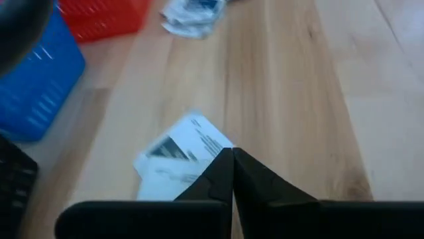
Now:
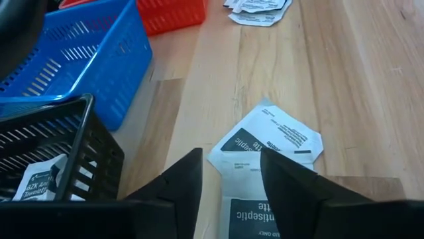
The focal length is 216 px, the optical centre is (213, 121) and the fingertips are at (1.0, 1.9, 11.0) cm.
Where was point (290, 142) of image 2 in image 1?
[208, 152]
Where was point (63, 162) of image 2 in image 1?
out of view
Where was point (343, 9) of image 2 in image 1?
[264, 27]
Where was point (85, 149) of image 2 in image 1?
out of view
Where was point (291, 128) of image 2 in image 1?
[212, 139]
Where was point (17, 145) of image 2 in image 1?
out of view
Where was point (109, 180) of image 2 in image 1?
[11, 195]
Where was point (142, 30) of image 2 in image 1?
[71, 38]
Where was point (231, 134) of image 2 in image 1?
[158, 141]
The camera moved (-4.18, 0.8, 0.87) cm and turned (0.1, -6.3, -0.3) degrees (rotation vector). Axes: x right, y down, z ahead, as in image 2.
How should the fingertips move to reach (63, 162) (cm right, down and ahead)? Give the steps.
Same point in image 1: out of view, so can't triangulate
Estimated depth ≈ 15.3 cm
Right of the camera ≈ -10.8 cm
Down from the camera ≈ 2.9 cm
Offset = (right, down, depth) - fingertips = (-10.8, 2.9, 15.3) - (1.0, 1.9, 11.0) = (-11.8, 1.0, 4.3) cm
If I closed now, would that point be between the fingertips? no
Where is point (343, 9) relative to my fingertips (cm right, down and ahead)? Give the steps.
Same point in image 1: (264, 27)
Lens distortion: small
Corrected for the turn = (264, 27) rotated by (-0.1, 6.3, 0.3) degrees = (290, 25)
Shift in x = 290 - 343 = -53 px
Pixels from centre = 290 - 213 = 77 px
Depth = (focal length × move right - pixels from centre × move ahead) / shift = (216 × (-4.18) - 77 × 0.87) / (-53) = (-902.88 - 66.99) / (-53) = -969.87 / (-53) = 18.3 cm
Right of the camera ≈ 11.2 cm
Down from the camera ≈ -9.6 cm
Offset = (right, down, depth) - fingertips = (11.2, -9.6, 18.3) - (1.0, 1.9, 11.0) = (10.2, -11.5, 7.3) cm
If I closed now, would that point be between the fingertips? no
